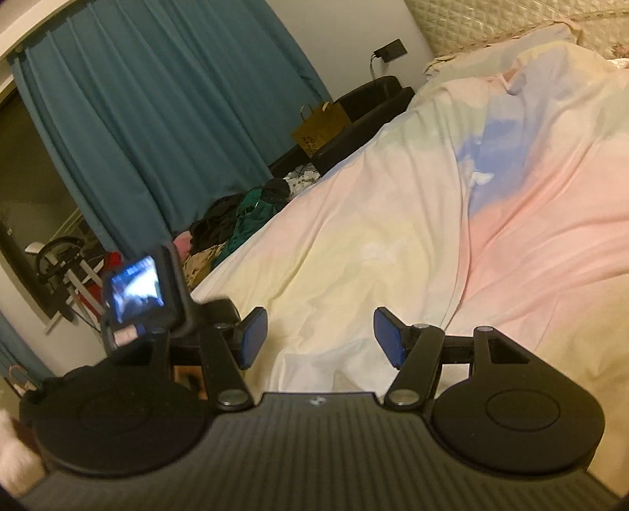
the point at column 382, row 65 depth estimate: 132 cm
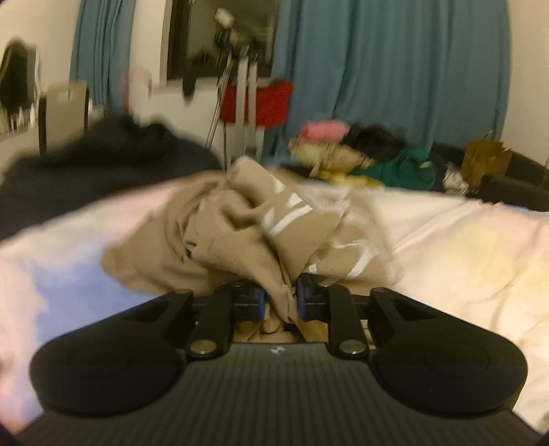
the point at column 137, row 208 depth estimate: 33 cm
